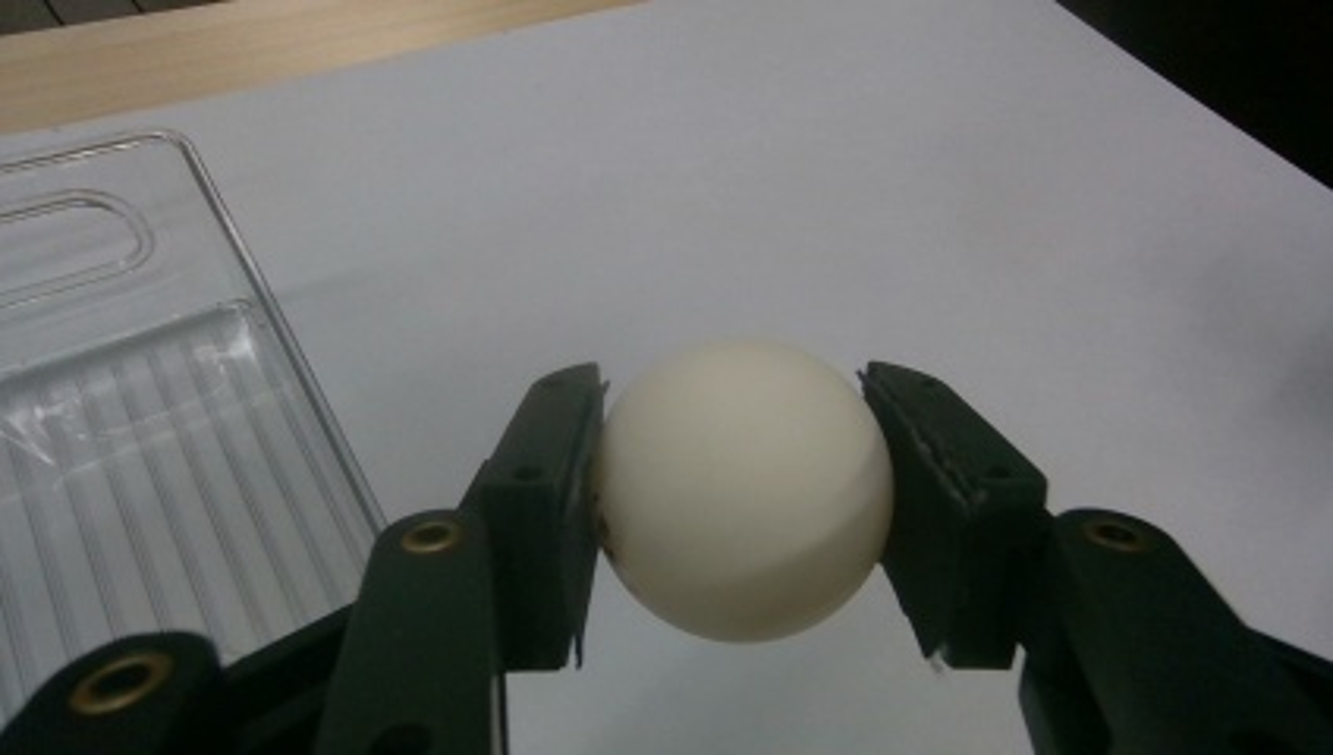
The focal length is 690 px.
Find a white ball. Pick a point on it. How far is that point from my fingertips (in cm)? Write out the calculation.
Where the fingertips would meet: at (725, 423), depth ≈ 11.4 cm
White ball: at (765, 504), depth ≈ 7.9 cm
Forward = object depth - fingertip depth = 7.9 - 11.4 = -3.5 cm
Right of the fingertips ≈ 0.2 cm
Down from the fingertips ≈ 0.7 cm
Total distance = √(forward² + right² + down²) = √((-3.5)² + 0.2² + 0.7²) = 3.6 cm
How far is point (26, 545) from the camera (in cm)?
19.6
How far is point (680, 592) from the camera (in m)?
0.081
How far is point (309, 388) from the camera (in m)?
0.237
